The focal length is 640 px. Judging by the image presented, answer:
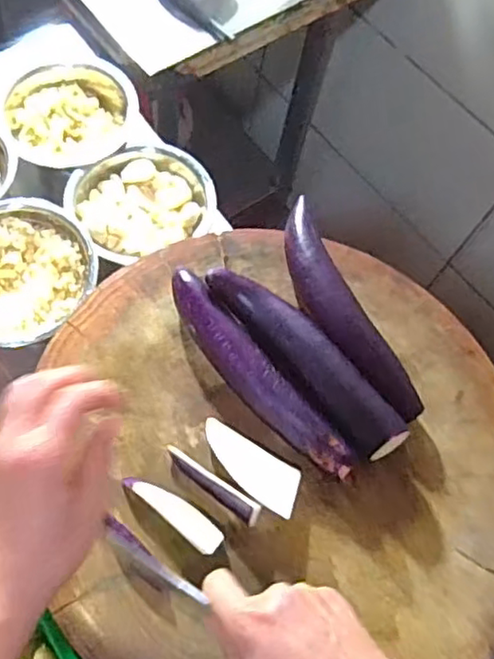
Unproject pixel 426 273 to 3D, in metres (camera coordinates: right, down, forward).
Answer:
(0.357, -0.114, 1.352)

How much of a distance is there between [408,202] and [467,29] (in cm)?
36.5

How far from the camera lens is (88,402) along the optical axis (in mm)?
344

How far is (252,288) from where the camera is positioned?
539 millimetres

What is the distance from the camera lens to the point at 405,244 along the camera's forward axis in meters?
1.374

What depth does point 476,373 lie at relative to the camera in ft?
1.894

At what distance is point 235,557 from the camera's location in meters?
0.491

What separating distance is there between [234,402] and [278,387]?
5.2 centimetres

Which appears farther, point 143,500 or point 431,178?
point 431,178

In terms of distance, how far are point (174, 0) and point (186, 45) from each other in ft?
0.880

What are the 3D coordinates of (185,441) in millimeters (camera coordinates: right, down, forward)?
(-53, 92, 520)

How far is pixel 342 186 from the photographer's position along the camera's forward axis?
55.14 inches

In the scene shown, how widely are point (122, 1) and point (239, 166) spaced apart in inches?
22.82

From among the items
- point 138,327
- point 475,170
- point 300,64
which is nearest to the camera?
point 138,327

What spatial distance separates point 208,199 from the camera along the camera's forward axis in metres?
0.664

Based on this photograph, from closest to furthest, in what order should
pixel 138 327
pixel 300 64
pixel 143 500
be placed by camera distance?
pixel 143 500 < pixel 138 327 < pixel 300 64

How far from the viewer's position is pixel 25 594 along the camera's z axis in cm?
31.4

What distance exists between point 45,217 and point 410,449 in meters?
0.398

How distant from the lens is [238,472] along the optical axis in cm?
50.1

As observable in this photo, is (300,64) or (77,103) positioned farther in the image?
(300,64)

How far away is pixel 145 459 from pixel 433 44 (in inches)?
34.31

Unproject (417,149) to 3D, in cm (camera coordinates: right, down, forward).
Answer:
(30.5, -33.2, 121.6)

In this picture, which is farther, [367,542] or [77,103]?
[77,103]
